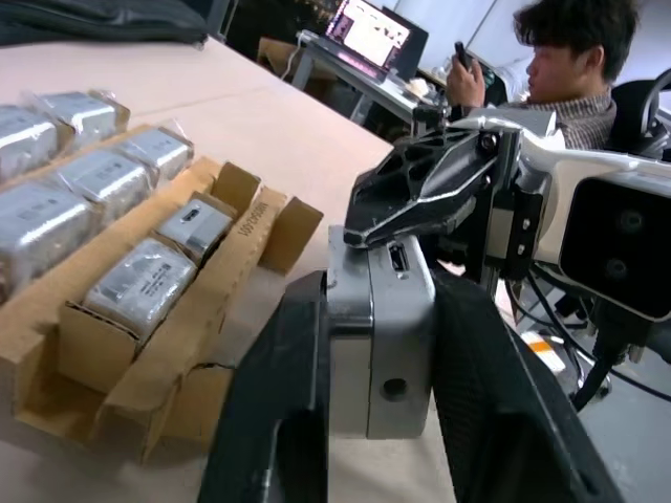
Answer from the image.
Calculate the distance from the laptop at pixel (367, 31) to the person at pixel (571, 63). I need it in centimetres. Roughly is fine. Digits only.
75
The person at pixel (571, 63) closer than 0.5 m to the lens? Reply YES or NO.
NO
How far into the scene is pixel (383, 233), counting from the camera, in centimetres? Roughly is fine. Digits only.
9
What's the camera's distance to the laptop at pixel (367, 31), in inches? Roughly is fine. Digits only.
56
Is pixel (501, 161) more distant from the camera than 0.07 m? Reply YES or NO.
YES
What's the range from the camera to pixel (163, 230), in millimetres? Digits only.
177
